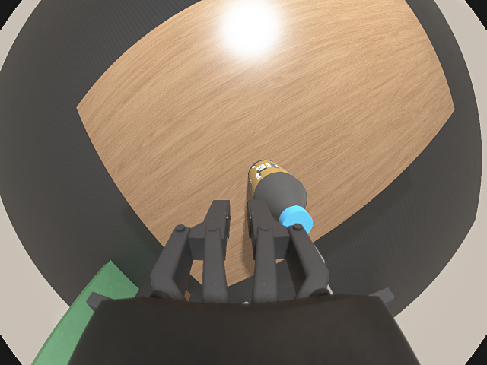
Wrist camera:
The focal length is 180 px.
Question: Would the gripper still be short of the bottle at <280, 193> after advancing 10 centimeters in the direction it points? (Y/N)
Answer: N

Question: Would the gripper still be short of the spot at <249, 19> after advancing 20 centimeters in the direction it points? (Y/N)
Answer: Y

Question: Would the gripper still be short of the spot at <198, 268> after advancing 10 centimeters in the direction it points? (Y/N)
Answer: Y

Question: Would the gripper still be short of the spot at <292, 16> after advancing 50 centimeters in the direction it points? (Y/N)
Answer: N

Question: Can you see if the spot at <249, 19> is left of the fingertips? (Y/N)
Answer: N

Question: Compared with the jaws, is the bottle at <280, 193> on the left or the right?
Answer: Right

